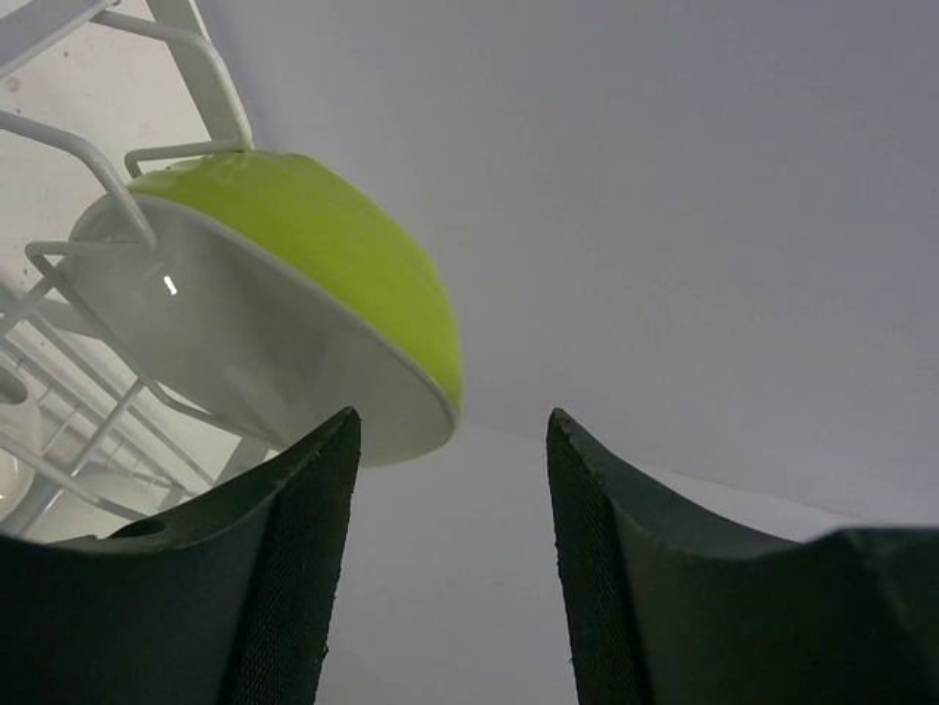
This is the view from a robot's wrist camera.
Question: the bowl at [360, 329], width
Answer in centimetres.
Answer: The bowl at [360, 329] is roughly 9.1 cm across.

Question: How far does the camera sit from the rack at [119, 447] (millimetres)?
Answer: The rack at [119, 447] is at a depth of 462 mm.

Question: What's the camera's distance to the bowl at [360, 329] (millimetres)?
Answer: In this image, the depth of the bowl at [360, 329] is roughly 122 mm.

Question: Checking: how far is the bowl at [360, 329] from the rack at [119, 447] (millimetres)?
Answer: In the real scene, the bowl at [360, 329] and the rack at [119, 447] are separated by 440 mm, point to point.

